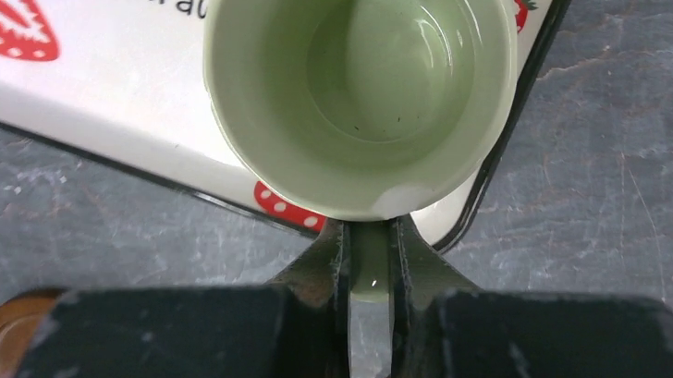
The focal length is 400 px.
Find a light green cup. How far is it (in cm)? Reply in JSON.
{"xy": [361, 31], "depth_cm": 15.3}
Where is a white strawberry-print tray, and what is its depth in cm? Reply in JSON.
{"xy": [98, 8], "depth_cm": 22.6}
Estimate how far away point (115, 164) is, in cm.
23.2
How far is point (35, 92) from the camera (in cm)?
23.5
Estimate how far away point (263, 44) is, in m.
0.125
